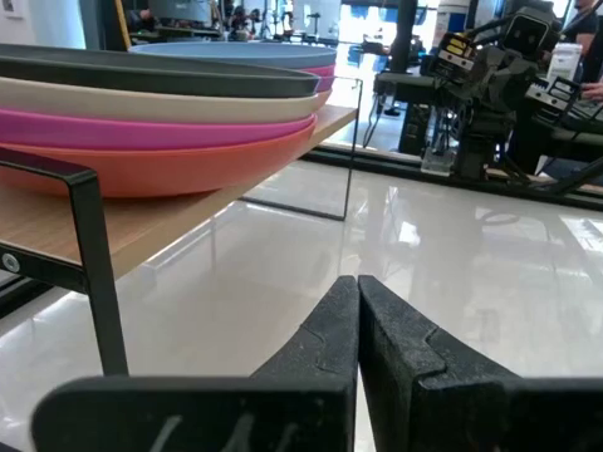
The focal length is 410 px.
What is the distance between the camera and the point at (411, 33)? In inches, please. Estimated at 39.7 inches.
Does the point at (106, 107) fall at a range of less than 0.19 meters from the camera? Yes.
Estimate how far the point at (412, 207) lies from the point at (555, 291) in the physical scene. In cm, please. 23.3 centimeters
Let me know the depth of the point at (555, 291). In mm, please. The depth is 417 millimeters.
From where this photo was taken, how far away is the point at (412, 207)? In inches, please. I'd say 23.6 inches.
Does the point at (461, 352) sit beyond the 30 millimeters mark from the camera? Yes.
